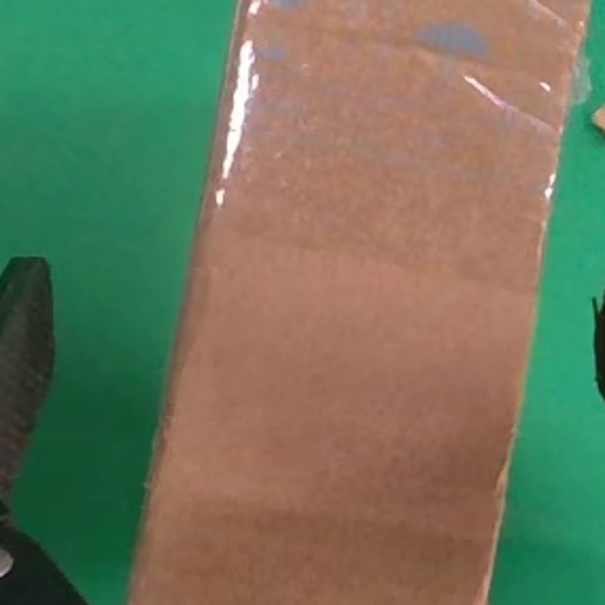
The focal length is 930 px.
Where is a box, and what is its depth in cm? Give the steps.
Location: (387, 257)
Edge pixels: (198, 227), (540, 285)
Span in pixels = √((540 - 198)² + (285 - 227)²) = 347 px
Real span ≈ 5.1 cm
Depth = focal length × real span / span in pixels = 930 × 5.1 / 347 = 13.7 cm
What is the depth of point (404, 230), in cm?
13.7
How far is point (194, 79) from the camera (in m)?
0.343
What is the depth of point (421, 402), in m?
0.137
